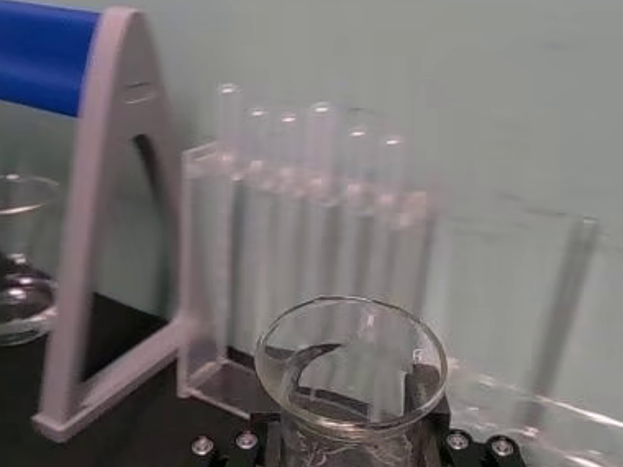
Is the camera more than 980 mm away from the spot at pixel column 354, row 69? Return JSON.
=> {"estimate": false}
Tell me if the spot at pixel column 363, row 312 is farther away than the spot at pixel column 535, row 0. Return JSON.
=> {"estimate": false}
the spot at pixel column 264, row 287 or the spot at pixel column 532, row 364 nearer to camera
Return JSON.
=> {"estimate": "spot at pixel column 532, row 364"}
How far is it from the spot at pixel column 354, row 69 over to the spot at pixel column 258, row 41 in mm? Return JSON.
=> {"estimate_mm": 78}
